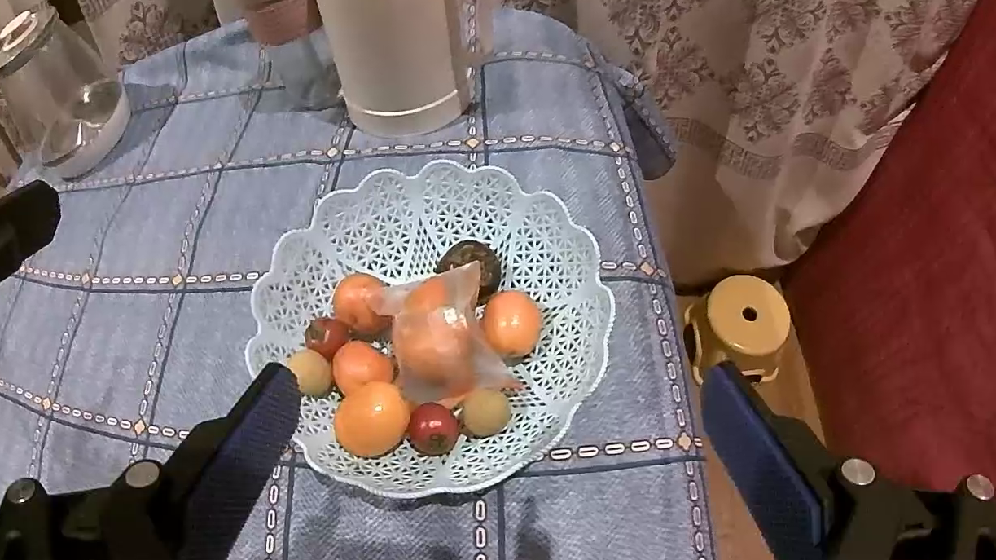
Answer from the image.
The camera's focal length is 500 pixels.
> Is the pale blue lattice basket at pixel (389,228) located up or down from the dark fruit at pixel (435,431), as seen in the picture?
Up.
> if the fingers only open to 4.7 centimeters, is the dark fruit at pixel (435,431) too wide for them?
Nope.
